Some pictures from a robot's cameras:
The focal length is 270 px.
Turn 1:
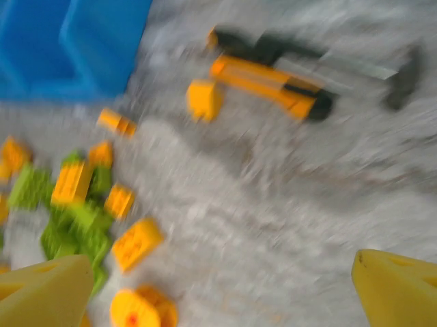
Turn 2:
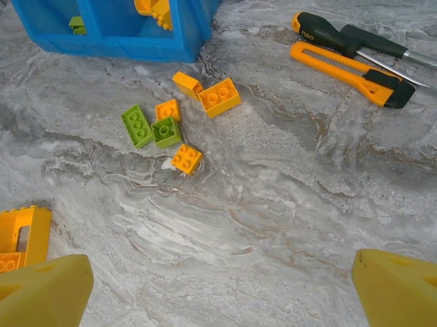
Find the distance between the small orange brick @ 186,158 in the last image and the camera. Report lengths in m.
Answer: 0.342 metres.
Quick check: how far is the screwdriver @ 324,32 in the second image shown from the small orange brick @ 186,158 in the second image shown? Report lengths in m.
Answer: Close to 0.235 metres.
